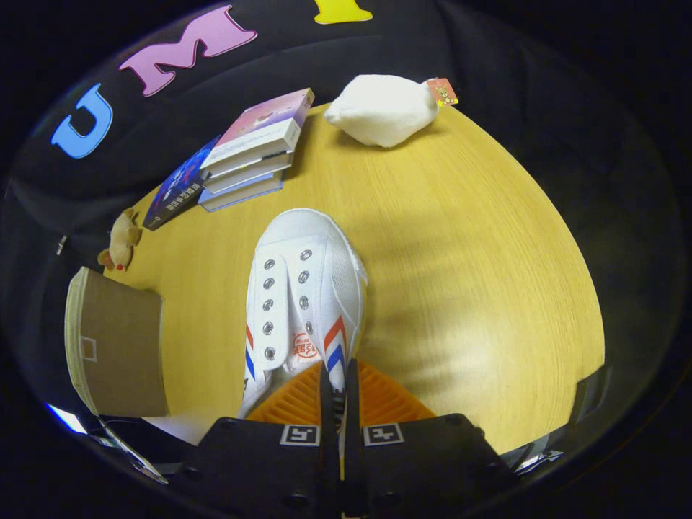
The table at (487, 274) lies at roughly 0.205 metres from the camera.
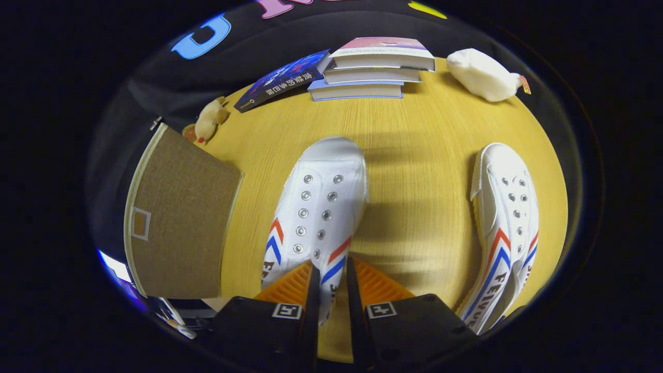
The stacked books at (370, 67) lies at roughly 0.189 metres from the camera.
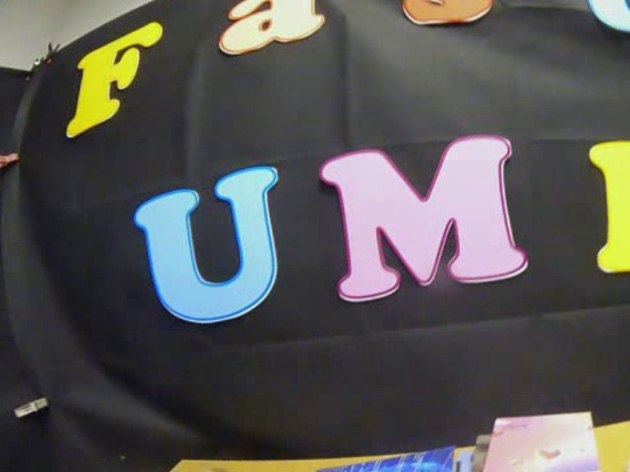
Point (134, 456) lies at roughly 1.037 metres from the camera.
